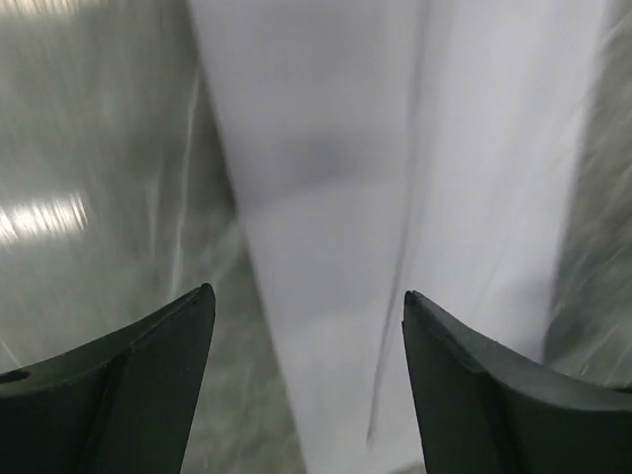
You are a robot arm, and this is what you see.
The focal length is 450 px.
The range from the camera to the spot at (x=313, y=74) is 8.4 inches.
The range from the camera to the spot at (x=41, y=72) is 6.9 inches.
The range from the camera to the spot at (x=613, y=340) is 15.5 inches.
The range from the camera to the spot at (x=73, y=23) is 6.8 inches.
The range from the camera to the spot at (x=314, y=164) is 9.1 inches.
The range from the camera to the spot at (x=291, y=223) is 9.3 inches.
